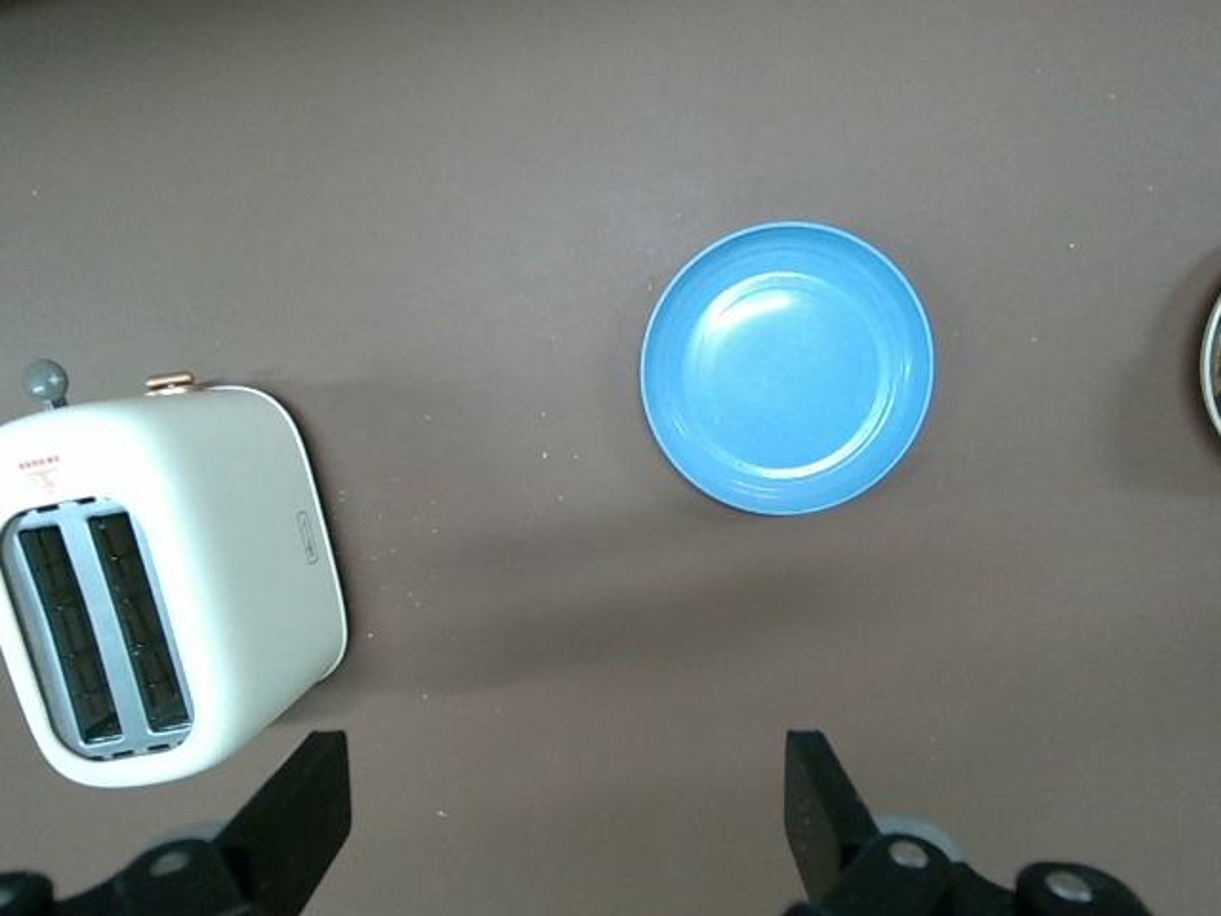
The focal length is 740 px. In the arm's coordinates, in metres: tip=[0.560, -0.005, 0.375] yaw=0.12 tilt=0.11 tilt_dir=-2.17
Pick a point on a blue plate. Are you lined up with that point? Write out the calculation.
Blue plate: at (786, 361)
Spot straight below the gripper: (641, 461)
Gap right in the picture ≈ 0.103 m
Gap up in the picture ≈ 0.070 m
Picture right, in the arm's axes = (cos(yaw), sin(yaw)) = (cos(0.12), sin(0.12)) = (0.993, 0.120)
Picture up, in the arm's axes = (-sin(yaw), cos(yaw)) = (-0.120, 0.993)
Move = gap right × picture right + gap up × picture up = 0.103 × (0.993, 0.120) + 0.070 × (-0.120, 0.993) = (0.094, 0.082) m
Goal = tip + move = (0.560, -0.005) + (0.094, 0.082) = (0.654, 0.077) m
Length of the move = √(0.094² + 0.082²) = 0.125 m
Lined up (within 0.02 m)? 0.125 ≥ 0.02, so no
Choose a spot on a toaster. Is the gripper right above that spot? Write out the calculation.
Toaster: at (172, 596)
Spot straight below the gripper: (641, 461)
Gap right in the picture ≈ -0.250 m
Gap up in the picture ≈ -0.046 m
Picture right, in the arm's axes = (cos(yaw), sin(yaw)) = (cos(0.12), sin(0.12)) = (0.993, 0.120)
Picture up, in the arm's axes = (-sin(yaw), cos(yaw)) = (-0.120, 0.993)
Move = gap right × picture right + gap up × picture up = -0.250 × (0.993, 0.120) + (-0.046) × (-0.120, 0.993) = (-0.243, -0.076) m
Goal = tip + move = (0.560, -0.005) + (-0.243, -0.076) = (0.317, -0.081) m
Length of the move = √((-0.243)² + (-0.076)²) = 0.255 m
Lined up (within 0.02 m)? 0.255 ≥ 0.02, so no
